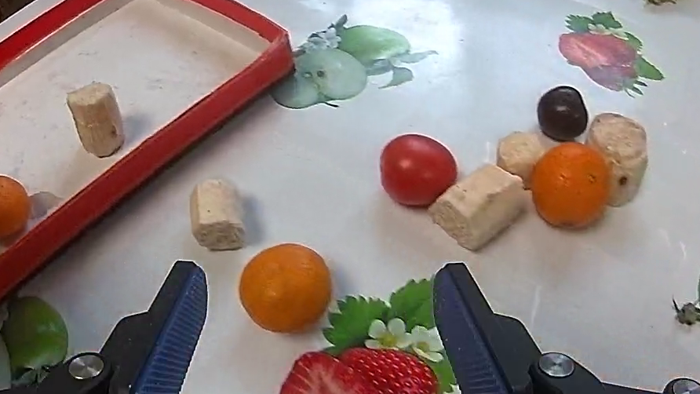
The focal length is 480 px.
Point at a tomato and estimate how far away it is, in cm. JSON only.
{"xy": [415, 168], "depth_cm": 20.2}
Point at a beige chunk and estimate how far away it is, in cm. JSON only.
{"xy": [490, 196], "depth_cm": 18.2}
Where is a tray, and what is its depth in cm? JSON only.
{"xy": [184, 55], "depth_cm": 31.4}
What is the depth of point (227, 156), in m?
0.251
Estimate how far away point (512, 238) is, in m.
0.198
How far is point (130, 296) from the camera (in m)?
0.201
